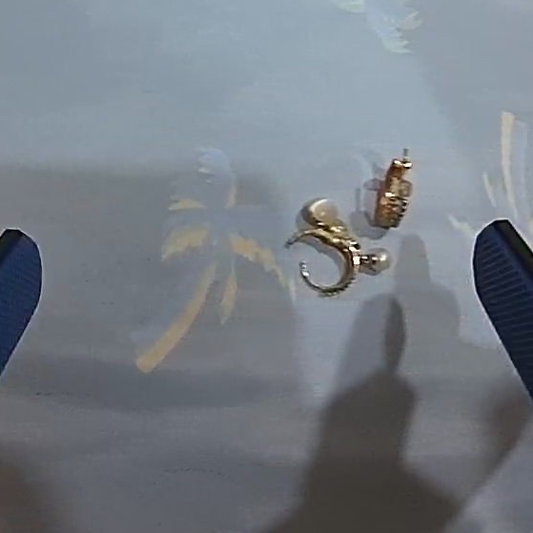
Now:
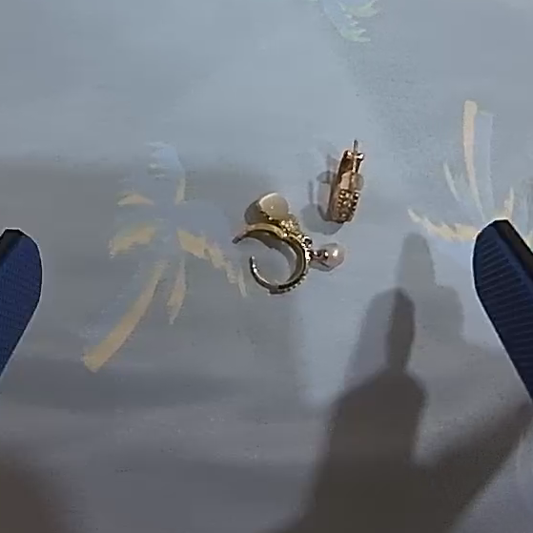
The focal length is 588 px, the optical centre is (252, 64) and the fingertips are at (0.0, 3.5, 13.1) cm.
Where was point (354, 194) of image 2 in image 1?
[402, 200]
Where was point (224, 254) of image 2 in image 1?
[275, 257]
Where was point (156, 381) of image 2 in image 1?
[207, 382]
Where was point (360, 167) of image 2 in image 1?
[408, 175]
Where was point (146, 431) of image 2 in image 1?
[195, 431]
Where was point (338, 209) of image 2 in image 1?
[386, 215]
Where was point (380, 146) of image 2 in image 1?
[425, 154]
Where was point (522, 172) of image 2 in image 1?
out of view
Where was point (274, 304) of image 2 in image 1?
[323, 307]
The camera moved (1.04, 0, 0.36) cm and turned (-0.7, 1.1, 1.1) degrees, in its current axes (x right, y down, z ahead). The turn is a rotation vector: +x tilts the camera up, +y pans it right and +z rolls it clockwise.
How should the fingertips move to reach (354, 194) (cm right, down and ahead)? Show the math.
Match in image 1: (402, 200)
Lens distortion: too large to triangulate
Depth ≈ 13.6 cm
Right of the camera = (x − centre x) × depth / focal length = (354 − 252) × 13.6 / 588 = 2.4 cm
Down from the camera = (y − centre y) × depth / focal length = (194 − 64) × 13.6 / 588 = 3.0 cm
From the fingertips = (right, down, depth) − fingertips = (2.4, 3.0, 13.6) − (0.0, 3.5, 13.1) = (2.4, -0.5, 0.5) cm
Between the fingers? maybe
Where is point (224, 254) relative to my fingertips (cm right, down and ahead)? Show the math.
Match in image 1: (275, 257)
Lens distortion: small
Corrected for the turn = (275, 257) rotated by (0.7, -1.1, -1.1) degrees = (267, 249)
Shift in x = 267 − 224 = 43 px
Pixels from centre = 267 − 252 = 15 px
Depth = (focal length × move right − pixels from centre × move ahead) / shift = (588 × 1.04 − 15 × 0.36) / 43 = (611.52 − 5.4) / 43 = 606.12 / 43 = 14.1 cm
Right of the camera = (x − centre x) × depth / focal length = (224 − 252) × 14.1 / 588 = -0.7 cm
Down from the camera = (y − centre y) × depth / focal length = (254 − 64) × 14.1 / 588 = 4.6 cm
From the fingertips = (right, down, depth) − fingertips = (-0.7, 4.6, 14.1) − (0.0, 3.5, 13.1) = (-0.7, 1.1, 1.0) cm
Between the fingers? maybe
